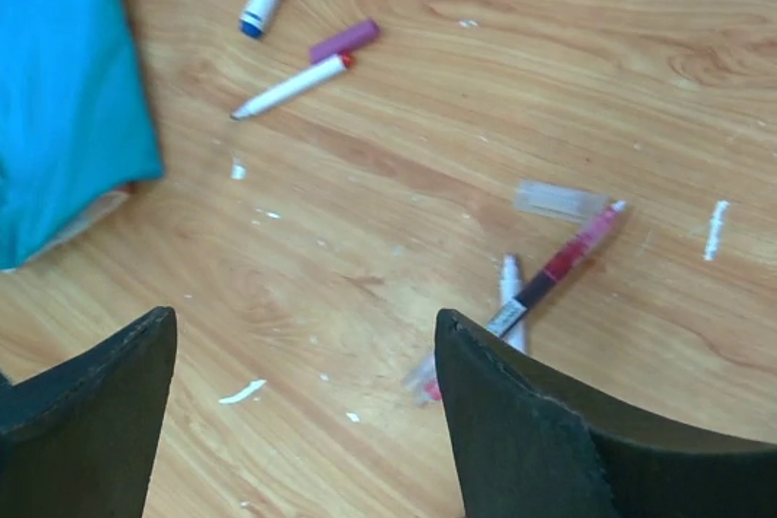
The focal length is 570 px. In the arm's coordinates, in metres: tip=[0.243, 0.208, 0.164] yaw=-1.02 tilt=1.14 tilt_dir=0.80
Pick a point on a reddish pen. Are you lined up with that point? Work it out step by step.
Reddish pen: at (424, 383)
Spot straight below the gripper: (439, 342)
Gap right in the picture: about -0.008 m
Gap up in the picture: about -0.021 m
Picture right, in the arm's axes = (cos(yaw), sin(yaw)) = (cos(-1.02), sin(-1.02)) = (0.523, -0.852)
Picture up, in the arm's axes = (-sin(yaw), cos(yaw)) = (0.852, 0.523)
Move = gap right * picture right + gap up * picture up = -0.008 * (0.523, -0.852) + (-0.021) * (0.852, 0.523) = (-0.022, -0.004) m
Target = tip + move = (0.243, 0.208) + (-0.022, -0.004) = (0.221, 0.204) m
Distance to move = sqrt((-0.022)^2 + (-0.004)^2) = 0.022 m
Lined up (within 0.02 m)? 0.022 >= 0.02, so no
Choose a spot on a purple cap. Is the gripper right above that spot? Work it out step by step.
Purple cap: at (360, 35)
Spot straight below the gripper: (439, 342)
Gap right in the picture: about -0.035 m
Gap up in the picture: about 0.173 m
Picture right, in the arm's axes = (cos(yaw), sin(yaw)) = (cos(-1.02), sin(-1.02)) = (0.523, -0.852)
Picture up, in the arm's axes = (-sin(yaw), cos(yaw)) = (0.852, 0.523)
Move = gap right * picture right + gap up * picture up = -0.035 * (0.523, -0.852) + 0.173 * (0.852, 0.523) = (0.129, 0.120) m
Target = tip + move = (0.243, 0.208) + (0.129, 0.120) = (0.372, 0.328) m
Distance to move = sqrt(0.129^2 + 0.120^2) = 0.176 m
Lined up (within 0.02 m)? 0.176 >= 0.02, so no
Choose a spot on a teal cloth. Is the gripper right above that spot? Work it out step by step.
Teal cloth: at (41, 122)
Spot straight below the gripper: (439, 342)
Gap right in the picture: about -0.293 m
Gap up in the picture: about 0.168 m
Picture right, in the arm's axes = (cos(yaw), sin(yaw)) = (cos(-1.02), sin(-1.02)) = (0.523, -0.852)
Picture up, in the arm's axes = (-sin(yaw), cos(yaw)) = (0.852, 0.523)
Move = gap right * picture right + gap up * picture up = -0.293 * (0.523, -0.852) + 0.168 * (0.852, 0.523) = (-0.010, 0.337) m
Target = tip + move = (0.243, 0.208) + (-0.010, 0.337) = (0.233, 0.545) m
Distance to move = sqrt((-0.010)^2 + 0.337^2) = 0.337 m
Lined up (within 0.02 m)? 0.337 >= 0.02, so no
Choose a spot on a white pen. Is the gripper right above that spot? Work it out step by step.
White pen: at (337, 64)
Spot straight below the gripper: (439, 342)
Gap right in the picture: about -0.049 m
Gap up in the picture: about 0.158 m
Picture right, in the arm's axes = (cos(yaw), sin(yaw)) = (cos(-1.02), sin(-1.02)) = (0.523, -0.852)
Picture up, in the arm's axes = (-sin(yaw), cos(yaw)) = (0.852, 0.523)
Move = gap right * picture right + gap up * picture up = -0.049 * (0.523, -0.852) + 0.158 * (0.852, 0.523) = (0.109, 0.124) m
Target = tip + move = (0.243, 0.208) + (0.109, 0.124) = (0.352, 0.332) m
Distance to move = sqrt(0.109^2 + 0.124^2) = 0.165 m
Lined up (within 0.02 m)? 0.165 >= 0.02, so no
